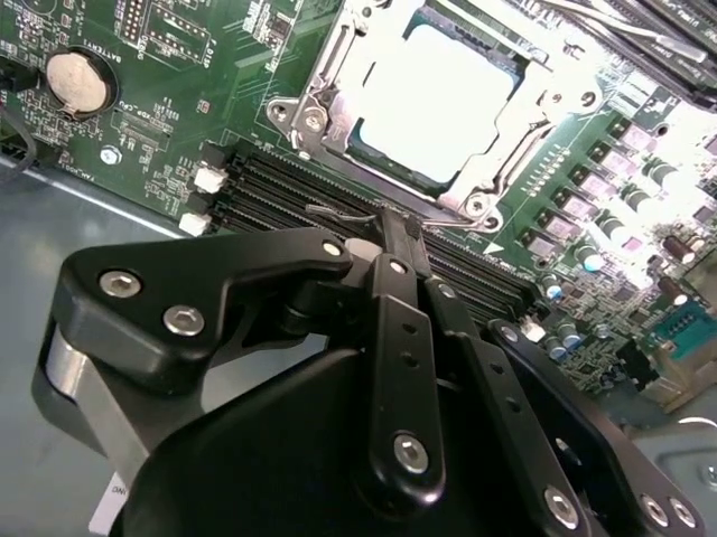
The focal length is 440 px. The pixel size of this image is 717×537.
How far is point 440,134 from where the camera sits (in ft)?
0.510

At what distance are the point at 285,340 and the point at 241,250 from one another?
2.7cm

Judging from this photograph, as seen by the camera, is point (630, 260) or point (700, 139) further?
point (630, 260)

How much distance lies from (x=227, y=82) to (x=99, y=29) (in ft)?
0.147

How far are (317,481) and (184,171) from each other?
146 mm

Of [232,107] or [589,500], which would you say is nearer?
[589,500]

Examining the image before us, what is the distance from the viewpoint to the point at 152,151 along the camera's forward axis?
0.171 metres

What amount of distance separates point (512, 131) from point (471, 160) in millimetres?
17

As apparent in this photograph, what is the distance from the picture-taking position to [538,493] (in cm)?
6.5

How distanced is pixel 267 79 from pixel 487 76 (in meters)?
0.075

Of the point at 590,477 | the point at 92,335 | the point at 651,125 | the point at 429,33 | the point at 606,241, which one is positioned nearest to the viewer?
the point at 92,335

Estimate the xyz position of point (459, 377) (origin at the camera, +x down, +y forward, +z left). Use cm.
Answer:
(2.4, 9.3, -2.2)

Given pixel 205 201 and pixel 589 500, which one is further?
pixel 205 201

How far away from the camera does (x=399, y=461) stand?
61mm

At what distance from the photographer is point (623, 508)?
7.7cm

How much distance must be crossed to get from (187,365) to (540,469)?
5.8 centimetres

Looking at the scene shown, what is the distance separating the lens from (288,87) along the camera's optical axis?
0.156m

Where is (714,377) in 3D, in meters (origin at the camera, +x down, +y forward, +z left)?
(0.048, 0.187, -0.153)

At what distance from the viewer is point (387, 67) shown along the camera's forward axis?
0.144m

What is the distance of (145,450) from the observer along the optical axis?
0.061 metres

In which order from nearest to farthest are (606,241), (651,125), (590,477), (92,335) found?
(92,335), (590,477), (651,125), (606,241)

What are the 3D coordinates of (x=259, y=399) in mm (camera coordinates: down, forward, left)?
(21, 70, 15)

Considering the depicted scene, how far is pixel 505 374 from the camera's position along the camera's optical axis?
0.302ft
